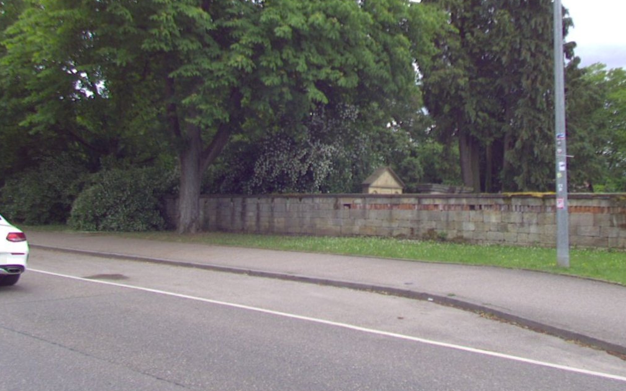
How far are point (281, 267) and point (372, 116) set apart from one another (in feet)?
41.8

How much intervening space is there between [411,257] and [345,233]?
187 inches

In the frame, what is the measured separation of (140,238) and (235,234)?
3284 millimetres

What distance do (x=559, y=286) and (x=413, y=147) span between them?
190ft

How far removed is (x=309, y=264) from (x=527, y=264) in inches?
179

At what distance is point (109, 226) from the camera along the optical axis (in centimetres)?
2330

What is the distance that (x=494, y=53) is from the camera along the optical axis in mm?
25416

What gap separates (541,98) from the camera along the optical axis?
25636mm

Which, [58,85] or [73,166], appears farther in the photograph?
[73,166]

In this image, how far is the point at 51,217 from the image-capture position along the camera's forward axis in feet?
94.1

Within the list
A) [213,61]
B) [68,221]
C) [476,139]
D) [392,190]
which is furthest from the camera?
[68,221]

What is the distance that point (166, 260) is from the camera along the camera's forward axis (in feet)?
48.2

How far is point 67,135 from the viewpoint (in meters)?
26.8

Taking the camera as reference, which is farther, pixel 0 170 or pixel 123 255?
pixel 0 170

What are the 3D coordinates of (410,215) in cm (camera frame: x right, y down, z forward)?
(271, 52, 1724)

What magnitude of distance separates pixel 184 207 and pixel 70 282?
9.33 m

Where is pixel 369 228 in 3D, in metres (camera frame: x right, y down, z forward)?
(1.66, 0.91, 17.99)

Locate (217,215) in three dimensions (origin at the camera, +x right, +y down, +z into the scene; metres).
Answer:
(-3.44, 0.70, 22.47)

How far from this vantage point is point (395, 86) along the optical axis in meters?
19.3

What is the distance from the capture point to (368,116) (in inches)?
967

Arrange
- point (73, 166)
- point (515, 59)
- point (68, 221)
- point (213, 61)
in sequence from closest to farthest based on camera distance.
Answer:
point (213, 61) → point (515, 59) → point (68, 221) → point (73, 166)

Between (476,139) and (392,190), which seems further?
(476,139)

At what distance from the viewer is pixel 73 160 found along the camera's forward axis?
30.0 meters
